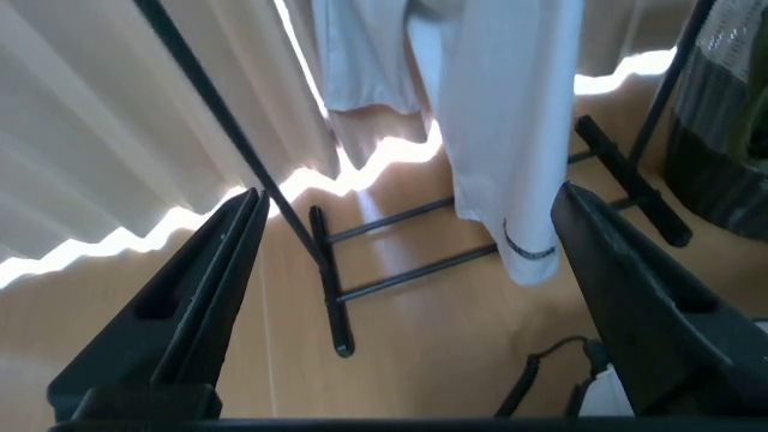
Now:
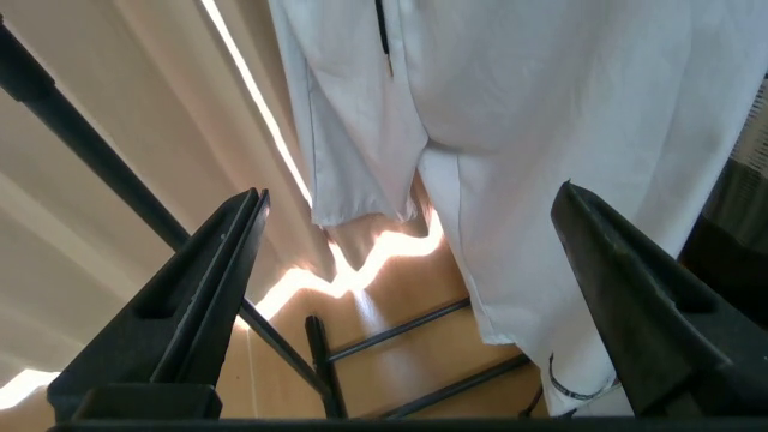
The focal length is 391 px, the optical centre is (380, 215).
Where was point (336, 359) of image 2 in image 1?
[335, 241]
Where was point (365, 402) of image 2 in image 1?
[358, 276]
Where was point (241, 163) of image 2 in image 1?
[255, 49]
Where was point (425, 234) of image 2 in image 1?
[424, 140]
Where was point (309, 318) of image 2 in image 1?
[312, 207]
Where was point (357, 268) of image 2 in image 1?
[359, 167]
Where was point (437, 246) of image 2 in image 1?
[434, 153]
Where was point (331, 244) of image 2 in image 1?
[337, 144]
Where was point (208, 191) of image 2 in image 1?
[225, 75]
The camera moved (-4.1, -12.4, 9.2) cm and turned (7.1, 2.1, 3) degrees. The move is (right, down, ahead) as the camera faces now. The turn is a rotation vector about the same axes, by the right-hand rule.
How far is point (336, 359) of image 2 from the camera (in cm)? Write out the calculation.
Same point in image 1: (335, 241)
Lens distortion: small
With the camera's turn undone = (335, 241) rotated by (-7.1, -2.1, -3) degrees = (322, 293)
Disparity in y = 293 - 359 = -66 px
Pixels from centre = 293 - 215 = 78 px
Depth = (focal length × move down - pixels from centre × move ahead) / disparity = (391 × (-12.4) - 78 × 9.2) / (-66) = (-4848.4 - 717.6) / (-66) = -5566 / (-66) = 84.3 cm
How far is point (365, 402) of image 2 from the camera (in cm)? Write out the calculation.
Same point in image 1: (358, 276)
Lens distortion: small
With the camera's turn undone = (358, 276) rotated by (-7.1, -2.1, -3) degrees = (347, 329)
Disparity in y = 329 - 402 = -73 px
Pixels from centre = 329 - 215 = 114 px
Depth = (focal length × move down - pixels from centre × move ahead) / disparity = (391 × (-12.4) - 114 × 9.2) / (-73) = (-4848.4 - 1048.8) / (-73) = -5897.2 / (-73) = 80.8 cm
